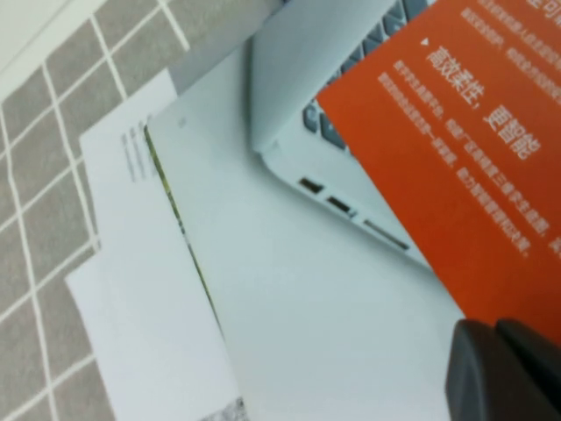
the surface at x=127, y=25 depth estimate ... 0.270 meters.
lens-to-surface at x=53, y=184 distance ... 0.255 meters.
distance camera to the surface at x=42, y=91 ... 0.288 meters.
